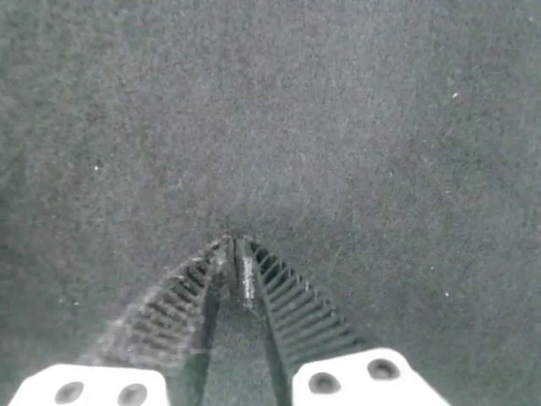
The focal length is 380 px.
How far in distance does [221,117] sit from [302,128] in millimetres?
26

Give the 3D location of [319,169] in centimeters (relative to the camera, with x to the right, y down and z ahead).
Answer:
(1.8, -0.9, 12.6)

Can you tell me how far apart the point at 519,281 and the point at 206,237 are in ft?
0.37

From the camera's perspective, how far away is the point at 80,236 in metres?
0.12

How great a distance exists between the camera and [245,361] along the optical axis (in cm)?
12.8

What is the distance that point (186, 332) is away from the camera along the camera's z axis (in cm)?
8.4

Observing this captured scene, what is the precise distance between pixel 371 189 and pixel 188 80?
6.9 centimetres

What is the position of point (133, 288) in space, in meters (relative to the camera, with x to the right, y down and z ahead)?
(-0.042, 0.028, 0.121)

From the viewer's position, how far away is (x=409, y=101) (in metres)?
0.13

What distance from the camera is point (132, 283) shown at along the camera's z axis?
0.397 feet

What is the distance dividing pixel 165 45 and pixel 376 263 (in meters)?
0.10

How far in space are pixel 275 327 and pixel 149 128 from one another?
0.07 m

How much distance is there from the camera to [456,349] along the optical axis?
0.453 ft

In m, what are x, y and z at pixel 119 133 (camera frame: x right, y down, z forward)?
(-0.044, -0.019, 0.117)

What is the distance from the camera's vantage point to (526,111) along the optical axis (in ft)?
0.44

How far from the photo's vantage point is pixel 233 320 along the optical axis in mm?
125

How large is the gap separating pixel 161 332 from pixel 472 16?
135 mm

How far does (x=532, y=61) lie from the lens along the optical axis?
132mm
